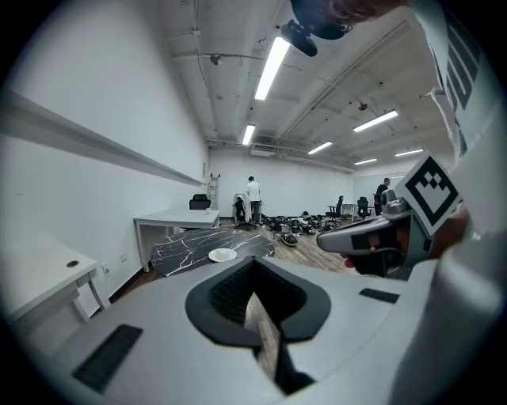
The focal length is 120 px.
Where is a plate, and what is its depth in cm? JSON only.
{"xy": [222, 255], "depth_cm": 59.1}
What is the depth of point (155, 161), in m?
1.297
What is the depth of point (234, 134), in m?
4.028
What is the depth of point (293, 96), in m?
2.258
